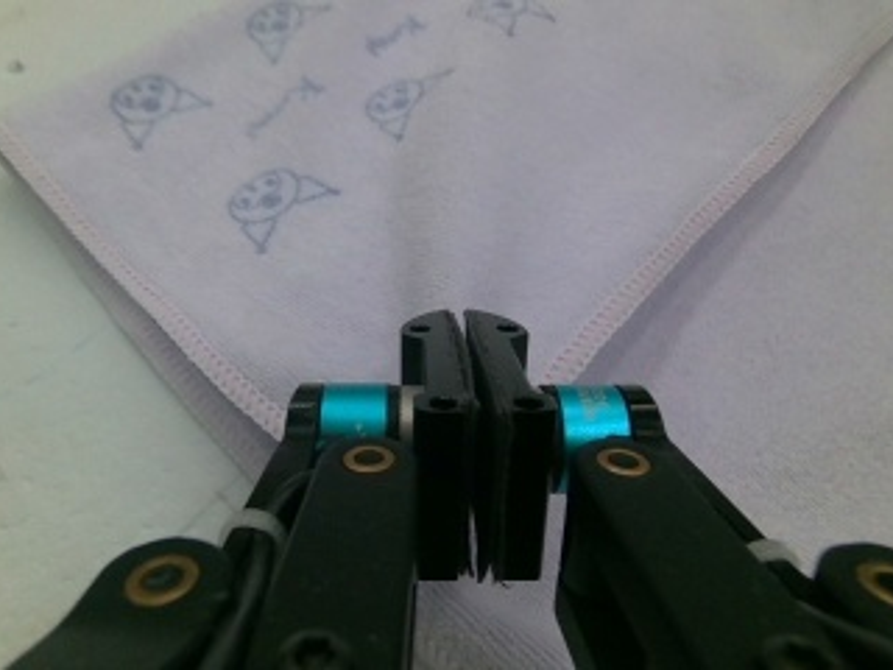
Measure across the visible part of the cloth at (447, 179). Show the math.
Physical size ≈ 25.2 cm
Opposite edges: (95, 276), (862, 66)
Size in the image = sqrt((862 - 95)^2 + (276 - 66)^2) = 795 px
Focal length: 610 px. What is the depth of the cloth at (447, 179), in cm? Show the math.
Depth = focal length * physical size / size in the image = 610 * 25.2 / 795 = 19.3 cm
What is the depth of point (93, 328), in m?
0.157
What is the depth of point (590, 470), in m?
0.072
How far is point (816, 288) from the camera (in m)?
0.159
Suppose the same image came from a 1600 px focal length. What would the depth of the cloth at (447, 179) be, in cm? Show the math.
Depth = focal length * physical size / size in the image = 1600 * 25.2 / 795 = 50.7 cm
